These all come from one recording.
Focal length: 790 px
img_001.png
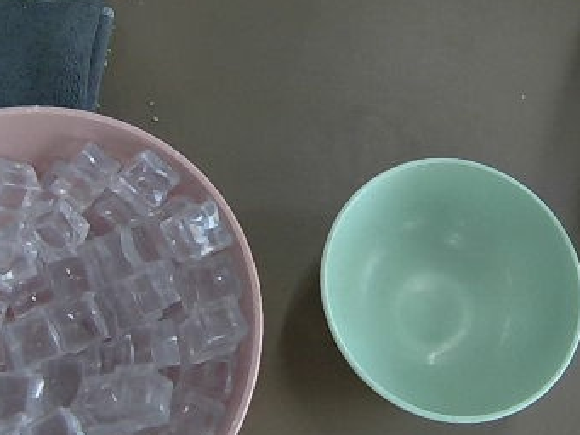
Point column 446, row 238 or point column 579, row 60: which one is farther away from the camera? Point column 579, row 60.
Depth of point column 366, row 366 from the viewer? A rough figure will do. 39 centimeters.
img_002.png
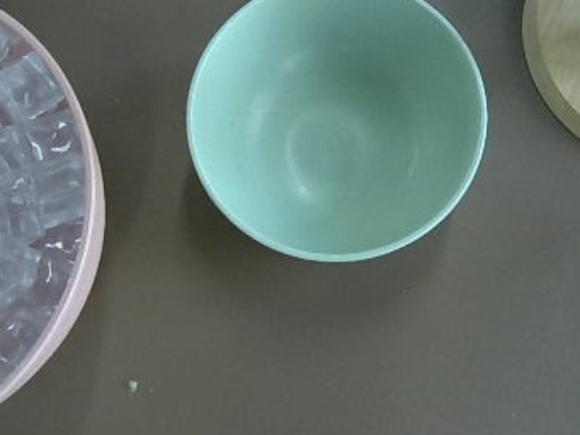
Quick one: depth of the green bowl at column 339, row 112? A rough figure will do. 40 centimeters.
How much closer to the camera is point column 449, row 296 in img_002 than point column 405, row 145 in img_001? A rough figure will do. 9 centimeters.
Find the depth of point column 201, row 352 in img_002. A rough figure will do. 39 centimeters.
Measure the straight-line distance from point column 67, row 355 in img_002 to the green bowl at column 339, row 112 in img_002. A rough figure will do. 18 centimeters.
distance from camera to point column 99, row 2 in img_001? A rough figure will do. 47 centimeters.
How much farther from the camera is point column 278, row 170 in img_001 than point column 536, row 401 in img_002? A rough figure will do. 9 centimeters.
